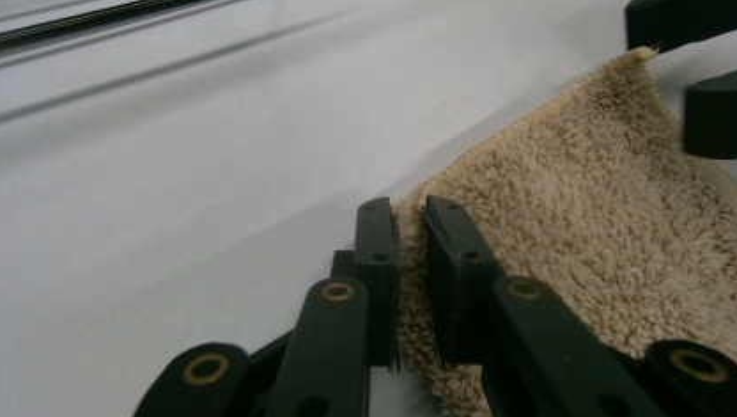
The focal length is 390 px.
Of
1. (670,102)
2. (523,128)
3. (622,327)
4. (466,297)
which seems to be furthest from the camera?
(670,102)

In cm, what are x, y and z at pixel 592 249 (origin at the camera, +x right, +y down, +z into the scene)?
(6.2, 1.1, 10.5)

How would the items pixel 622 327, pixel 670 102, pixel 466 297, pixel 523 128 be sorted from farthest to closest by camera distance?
pixel 670 102 → pixel 523 128 → pixel 622 327 → pixel 466 297

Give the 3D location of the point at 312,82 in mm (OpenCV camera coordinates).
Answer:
(-20, -45, 136)

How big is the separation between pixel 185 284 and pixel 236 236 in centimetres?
1.8

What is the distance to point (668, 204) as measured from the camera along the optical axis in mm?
118

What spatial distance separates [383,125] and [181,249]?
0.246 ft

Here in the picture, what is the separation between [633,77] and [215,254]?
0.148m

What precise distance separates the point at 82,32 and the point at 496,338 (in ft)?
0.507

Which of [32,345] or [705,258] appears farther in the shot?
[705,258]

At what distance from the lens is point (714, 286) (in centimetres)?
10.6

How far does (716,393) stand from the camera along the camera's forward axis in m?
0.049

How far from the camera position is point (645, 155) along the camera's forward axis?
0.126 meters

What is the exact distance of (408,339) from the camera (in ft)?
0.288

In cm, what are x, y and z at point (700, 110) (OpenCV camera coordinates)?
(9.5, -2.8, 10.9)

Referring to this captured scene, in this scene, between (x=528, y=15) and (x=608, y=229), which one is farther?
(x=528, y=15)

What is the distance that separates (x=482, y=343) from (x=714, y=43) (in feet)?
0.749

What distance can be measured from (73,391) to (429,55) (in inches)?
5.99

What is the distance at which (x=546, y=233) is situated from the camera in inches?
4.14

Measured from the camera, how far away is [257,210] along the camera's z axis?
112 millimetres

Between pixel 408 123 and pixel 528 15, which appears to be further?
pixel 528 15

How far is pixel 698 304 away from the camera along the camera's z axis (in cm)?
10.3

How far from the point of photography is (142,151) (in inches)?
4.46
